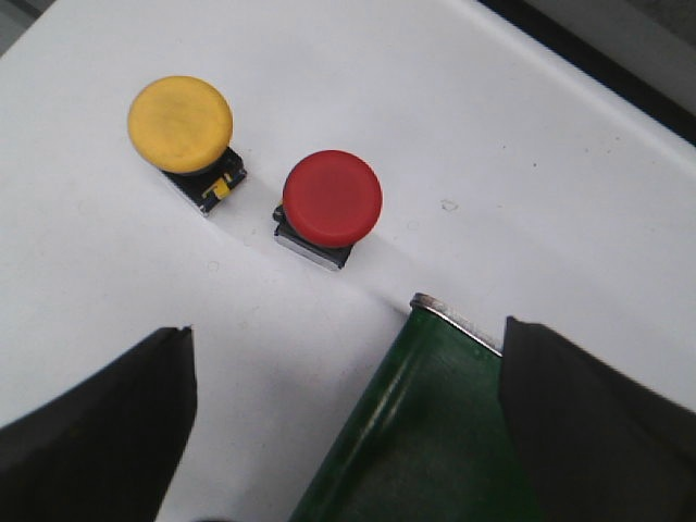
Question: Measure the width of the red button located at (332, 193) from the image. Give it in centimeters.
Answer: 3.8

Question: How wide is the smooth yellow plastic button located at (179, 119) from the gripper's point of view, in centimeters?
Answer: 3.7

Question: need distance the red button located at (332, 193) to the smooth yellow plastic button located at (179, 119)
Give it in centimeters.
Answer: 6.4

